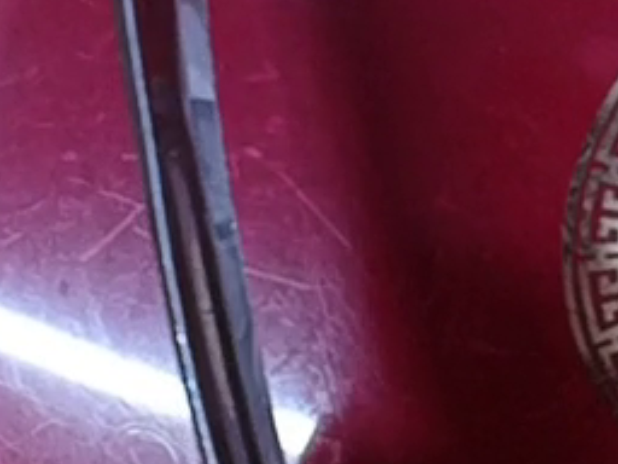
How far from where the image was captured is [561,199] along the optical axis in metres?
0.094

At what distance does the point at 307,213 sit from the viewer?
0.337 ft

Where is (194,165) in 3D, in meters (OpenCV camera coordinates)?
(-0.010, -0.006, 0.073)

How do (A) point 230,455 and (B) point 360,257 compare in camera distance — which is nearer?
(A) point 230,455

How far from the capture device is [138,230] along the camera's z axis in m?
0.109

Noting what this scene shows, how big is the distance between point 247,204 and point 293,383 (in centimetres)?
2.4

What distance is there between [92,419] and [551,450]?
6.4cm

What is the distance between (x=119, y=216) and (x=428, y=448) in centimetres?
5.1

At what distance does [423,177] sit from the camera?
9.8cm

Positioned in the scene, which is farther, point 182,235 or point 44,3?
point 44,3

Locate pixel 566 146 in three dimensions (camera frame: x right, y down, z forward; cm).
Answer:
(3.0, -1.0, 9.3)

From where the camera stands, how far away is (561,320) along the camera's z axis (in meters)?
0.096

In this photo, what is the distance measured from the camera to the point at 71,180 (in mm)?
111

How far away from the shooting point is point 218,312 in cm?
7.3

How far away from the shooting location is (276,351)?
10.6 cm

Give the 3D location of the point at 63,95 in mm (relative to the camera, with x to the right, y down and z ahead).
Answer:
(-35, -18, 110)

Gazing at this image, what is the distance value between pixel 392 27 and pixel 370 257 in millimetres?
28

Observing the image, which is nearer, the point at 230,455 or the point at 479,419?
the point at 230,455

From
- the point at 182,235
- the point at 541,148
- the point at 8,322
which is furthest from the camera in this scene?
the point at 8,322

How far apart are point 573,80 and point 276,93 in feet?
0.120

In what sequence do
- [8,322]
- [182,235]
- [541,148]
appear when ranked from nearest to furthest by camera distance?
[182,235]
[541,148]
[8,322]

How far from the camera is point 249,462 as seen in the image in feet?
0.245

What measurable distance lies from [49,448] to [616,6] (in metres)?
0.101
